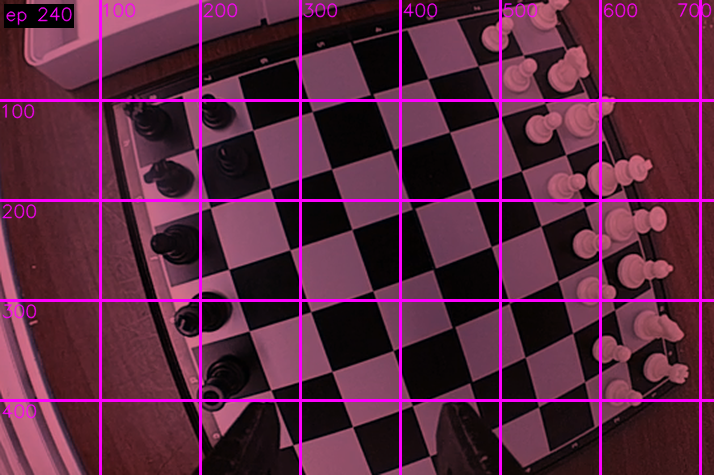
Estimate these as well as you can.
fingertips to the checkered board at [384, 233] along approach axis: 5.0 inches.
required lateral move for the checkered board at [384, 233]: Right.
